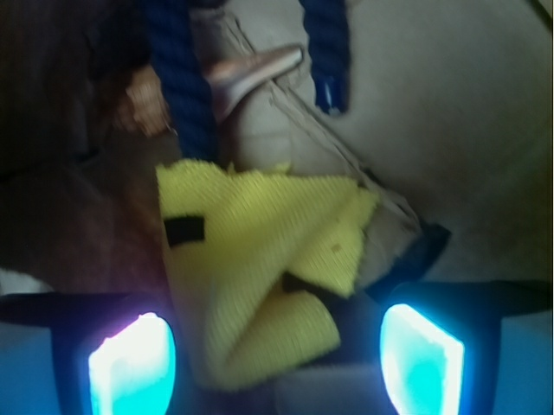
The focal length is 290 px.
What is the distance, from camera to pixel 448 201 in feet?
0.369

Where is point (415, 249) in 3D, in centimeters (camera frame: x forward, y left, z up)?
(11.6, -6.3, -1.6)

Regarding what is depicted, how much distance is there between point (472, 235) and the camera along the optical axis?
0.112 m

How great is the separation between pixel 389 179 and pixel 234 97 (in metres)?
0.072

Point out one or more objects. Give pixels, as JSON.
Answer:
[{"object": "dark blue rope", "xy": [187, 77]}, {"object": "yellow cloth", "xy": [260, 277]}]

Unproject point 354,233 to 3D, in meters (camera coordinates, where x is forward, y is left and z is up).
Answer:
(0.112, -0.036, -0.009)

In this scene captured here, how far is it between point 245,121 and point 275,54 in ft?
0.095

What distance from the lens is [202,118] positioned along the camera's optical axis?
107 mm

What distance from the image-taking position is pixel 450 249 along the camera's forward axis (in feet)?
0.376

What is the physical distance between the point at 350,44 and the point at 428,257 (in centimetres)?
9.2

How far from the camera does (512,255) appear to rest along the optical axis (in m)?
0.111

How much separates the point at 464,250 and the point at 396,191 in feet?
0.124

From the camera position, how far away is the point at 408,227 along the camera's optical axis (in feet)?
0.379

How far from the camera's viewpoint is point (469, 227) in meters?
0.112

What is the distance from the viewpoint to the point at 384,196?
11.6 centimetres
